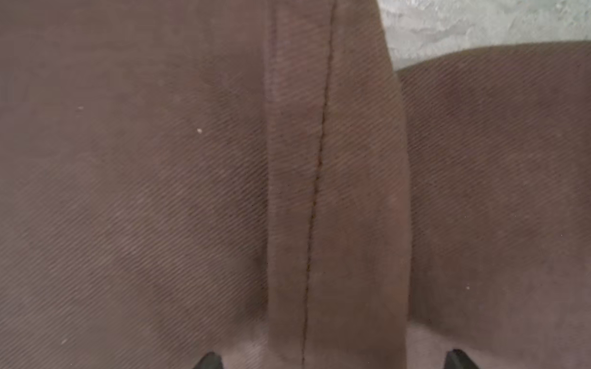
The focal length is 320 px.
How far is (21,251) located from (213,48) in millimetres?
86

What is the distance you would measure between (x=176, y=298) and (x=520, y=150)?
0.392ft

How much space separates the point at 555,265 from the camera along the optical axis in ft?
0.301

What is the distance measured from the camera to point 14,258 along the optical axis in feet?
0.373

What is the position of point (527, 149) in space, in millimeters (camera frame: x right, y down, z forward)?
(73, -10, 94)

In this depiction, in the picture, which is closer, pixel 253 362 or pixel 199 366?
pixel 199 366

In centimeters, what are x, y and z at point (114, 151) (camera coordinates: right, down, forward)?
(-5.7, -1.0, 11.1)

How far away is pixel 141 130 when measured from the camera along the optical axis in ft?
0.363

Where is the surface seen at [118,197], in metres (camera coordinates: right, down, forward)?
(-0.055, 0.004, 0.110)

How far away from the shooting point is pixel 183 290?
0.363 ft

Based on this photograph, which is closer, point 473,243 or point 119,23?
point 473,243

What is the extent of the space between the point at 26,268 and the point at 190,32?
0.089 metres

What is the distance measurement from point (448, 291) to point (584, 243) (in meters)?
0.043

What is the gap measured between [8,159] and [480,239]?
5.99 inches

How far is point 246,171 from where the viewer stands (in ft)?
0.349

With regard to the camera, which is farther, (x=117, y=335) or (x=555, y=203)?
(x=117, y=335)

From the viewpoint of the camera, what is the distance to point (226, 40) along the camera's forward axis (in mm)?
112

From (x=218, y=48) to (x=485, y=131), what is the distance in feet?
0.297

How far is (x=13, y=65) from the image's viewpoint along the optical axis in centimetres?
11.8

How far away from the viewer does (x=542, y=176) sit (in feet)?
0.305

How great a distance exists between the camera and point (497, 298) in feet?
0.320
